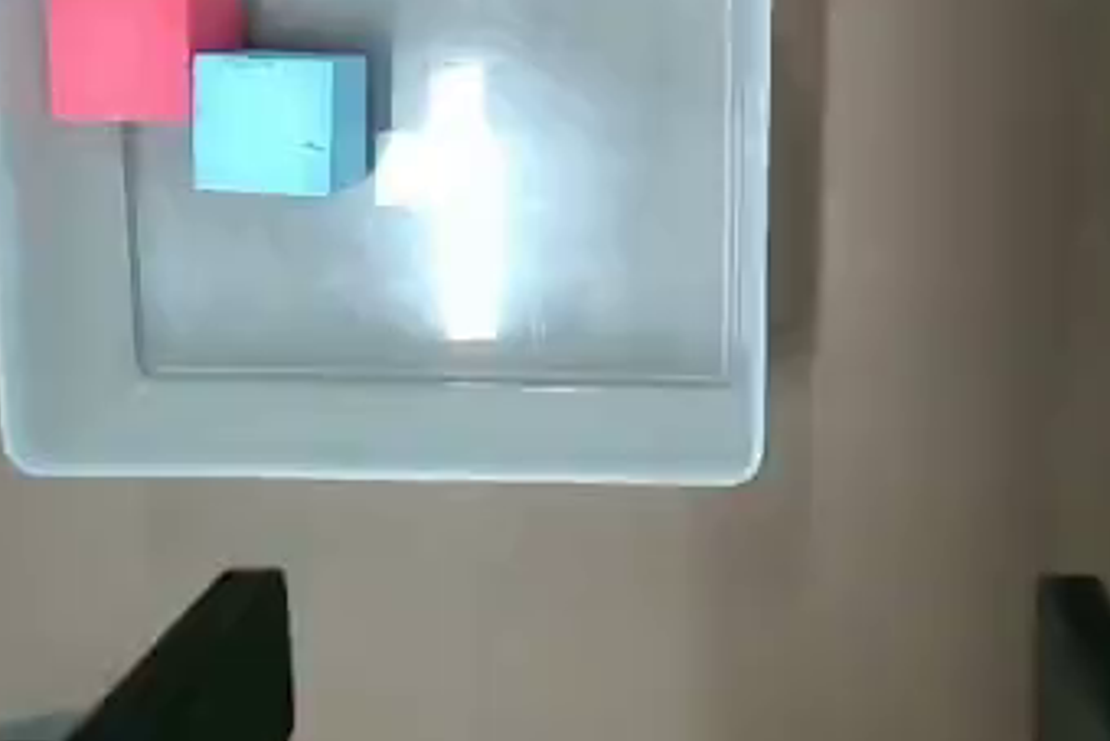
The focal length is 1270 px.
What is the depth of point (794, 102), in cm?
60.9
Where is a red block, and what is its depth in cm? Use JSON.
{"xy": [125, 37], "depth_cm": 54.2}
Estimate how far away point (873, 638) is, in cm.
65.0
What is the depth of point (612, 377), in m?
0.627
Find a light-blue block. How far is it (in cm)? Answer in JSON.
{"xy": [279, 115], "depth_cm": 55.0}
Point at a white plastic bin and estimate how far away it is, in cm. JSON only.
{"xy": [546, 305], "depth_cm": 62.1}
